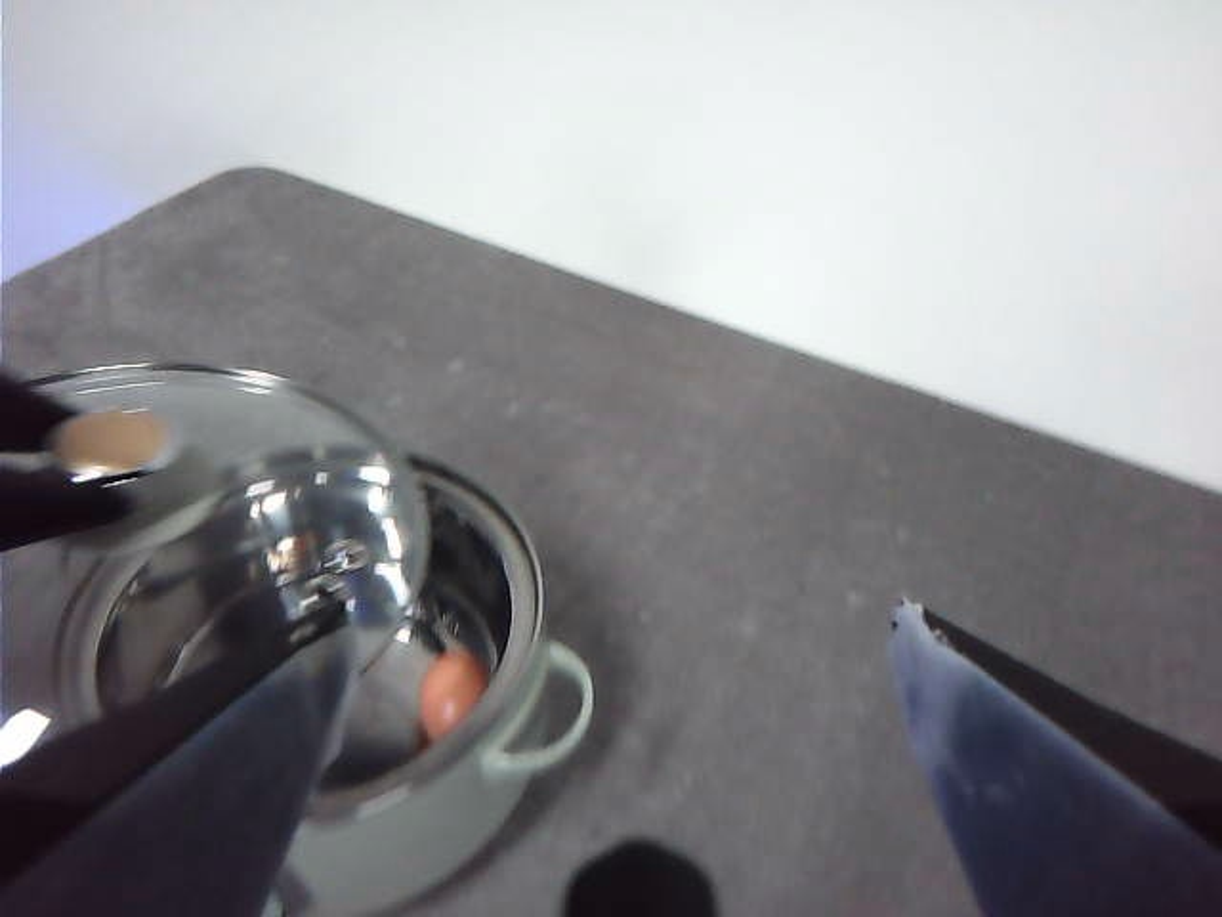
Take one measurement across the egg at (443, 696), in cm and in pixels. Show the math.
Real span ≈ 4.6 cm
Edges: (421, 727), (474, 655)
Apparent span = √((474 − 421)² + (727 − 655)²) = 89 px
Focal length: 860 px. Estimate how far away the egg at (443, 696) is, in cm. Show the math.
Depth = focal length × real span ÷ apparent span = 860 × 4.6 ÷ 89 = 44.4 cm
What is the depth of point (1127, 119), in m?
0.616
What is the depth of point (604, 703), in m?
0.569
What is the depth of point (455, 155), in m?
0.901
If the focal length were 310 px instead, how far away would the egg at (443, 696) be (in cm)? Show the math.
Depth = focal length × real span ÷ apparent span = 310 × 4.6 ÷ 89 = 16.0 cm
